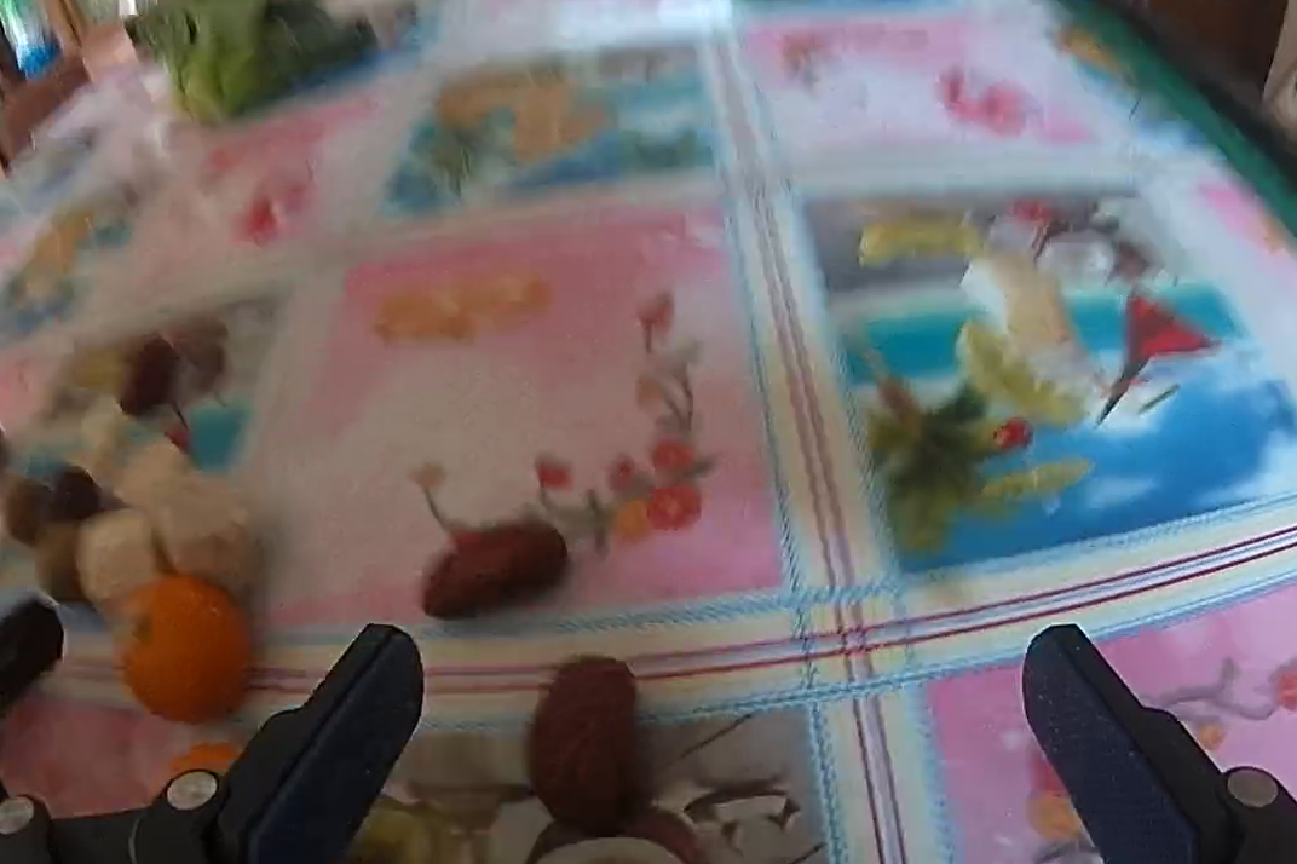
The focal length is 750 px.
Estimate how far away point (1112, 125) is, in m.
0.246
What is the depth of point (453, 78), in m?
0.308
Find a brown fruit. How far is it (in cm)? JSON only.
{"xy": [493, 568], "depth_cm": 13.5}
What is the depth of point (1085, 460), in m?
0.153
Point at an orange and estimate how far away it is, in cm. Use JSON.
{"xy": [184, 649], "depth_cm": 11.4}
